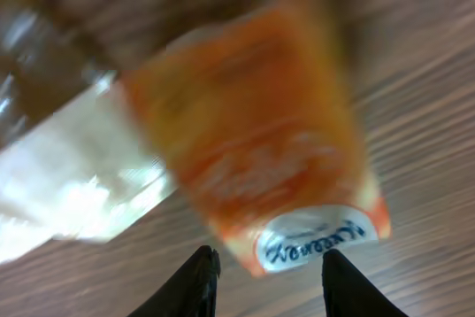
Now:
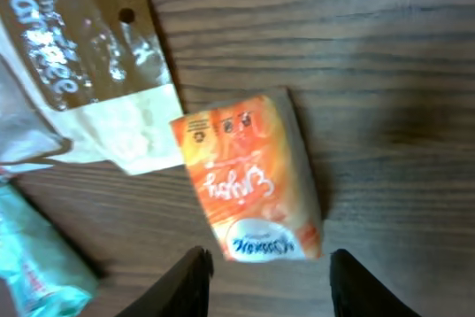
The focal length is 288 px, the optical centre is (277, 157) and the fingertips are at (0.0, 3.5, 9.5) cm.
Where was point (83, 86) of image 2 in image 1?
out of view
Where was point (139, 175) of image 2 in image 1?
[117, 234]
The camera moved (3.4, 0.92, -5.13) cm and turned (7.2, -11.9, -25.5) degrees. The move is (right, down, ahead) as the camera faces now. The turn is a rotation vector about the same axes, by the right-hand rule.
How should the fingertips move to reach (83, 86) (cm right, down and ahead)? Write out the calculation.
In image 1: out of view, so can't triangulate
Depth ≈ 14.5 cm
Right of the camera = (x − centre x) × depth ÷ focal length = (83 − 277) × 14.5 ÷ 288 = -9.8 cm
Down from the camera = (y − centre y) × depth ÷ focal length = (86 − 157) × 14.5 ÷ 288 = -3.6 cm
From the fingertips = (right, down, depth) − fingertips = (-9.8, -3.6, 14.5) − (0.0, 3.5, 9.5) = (-9.8, -7.1, 5.0) cm
If I closed now, would that point be between the fingertips? no
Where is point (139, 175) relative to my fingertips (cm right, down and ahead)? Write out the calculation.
In image 1: (117, 234)
Lens distortion: small
With the camera's turn undone = (117, 234) rotated by (-7.2, 11.9, 25.5) degrees = (160, 204)
Shift in y = 204 − 175 = 29 px
Pixels from centre = 204 − 157 = 47 px
Depth = (focal length × move down − pixels from centre × move ahead) ÷ shift = (288 × 0.92 − 47 × (-5.13)) ÷ 29 = (264.96 − (-241.11)) ÷ 29 = 506.07 ÷ 29 = 17.5 cm
Right of the camera = (x − centre x) × depth ÷ focal length = (139 − 277) × 17.5 ÷ 288 = -8.4 cm
Down from the camera = (y − centre y) × depth ÷ focal length = (175 − 157) × 17.5 ÷ 288 = 1.1 cm
From the fingertips = (right, down, depth) − fingertips = (-8.4, 1.1, 17.5) − (0.0, 3.5, 9.5) = (-8.4, -2.4, 8.0) cm
If I closed now, would that point be between the fingertips? no
